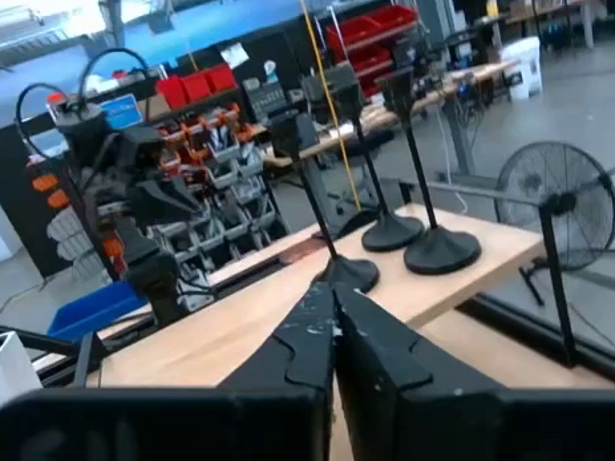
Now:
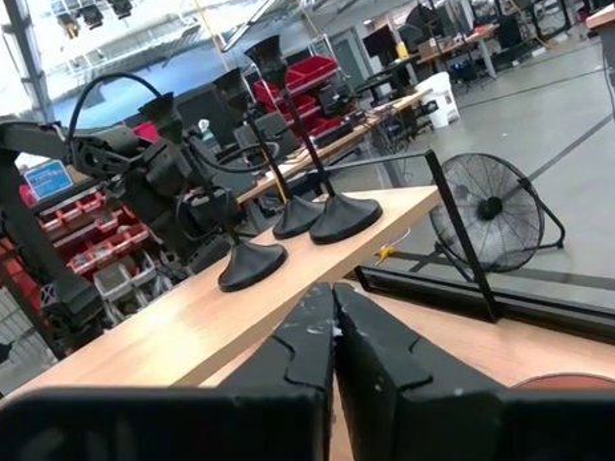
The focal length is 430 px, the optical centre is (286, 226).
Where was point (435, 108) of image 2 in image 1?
[518, 81]
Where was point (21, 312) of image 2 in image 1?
[84, 233]
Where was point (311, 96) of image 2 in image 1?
[385, 48]
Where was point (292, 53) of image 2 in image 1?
[372, 0]
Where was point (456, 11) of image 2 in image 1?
out of view
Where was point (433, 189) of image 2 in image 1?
[538, 238]
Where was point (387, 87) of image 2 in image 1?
[467, 47]
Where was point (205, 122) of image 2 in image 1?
[271, 65]
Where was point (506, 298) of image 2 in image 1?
[587, 349]
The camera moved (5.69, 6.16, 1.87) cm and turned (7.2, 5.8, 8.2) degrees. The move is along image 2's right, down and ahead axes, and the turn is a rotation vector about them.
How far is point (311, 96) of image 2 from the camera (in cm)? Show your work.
Match in image 1: (385, 48)
Lens distortion: small
Corrected for the turn = (385, 48) rotated by (-7.2, -5.8, -8.2) degrees = (316, 102)
Shift in y = 102 - 96 = 6 px, too small to triangulate
Depth ≈ 485.4 cm
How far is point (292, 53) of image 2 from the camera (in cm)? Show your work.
Match in image 1: (372, 0)
Lens distortion: small
Corrected for the turn = (372, 0) rotated by (-7.2, -5.8, -8.2) degrees = (297, 61)
Shift in y = 61 - 53 = 8 px, too small to triangulate
Depth ≈ 505.9 cm
